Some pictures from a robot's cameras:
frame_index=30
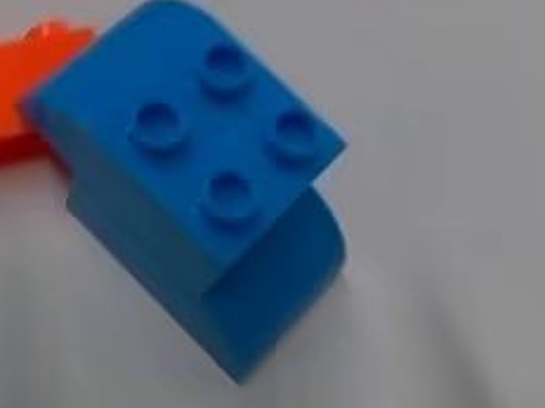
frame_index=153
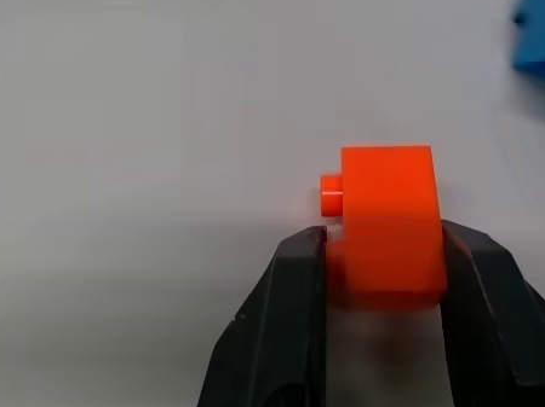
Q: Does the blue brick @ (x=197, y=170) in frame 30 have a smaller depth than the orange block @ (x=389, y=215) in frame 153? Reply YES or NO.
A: NO
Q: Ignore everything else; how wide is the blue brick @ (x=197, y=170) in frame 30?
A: 6.4 centimeters
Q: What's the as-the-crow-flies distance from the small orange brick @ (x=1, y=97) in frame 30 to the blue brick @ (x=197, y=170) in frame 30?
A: 4.7 centimeters
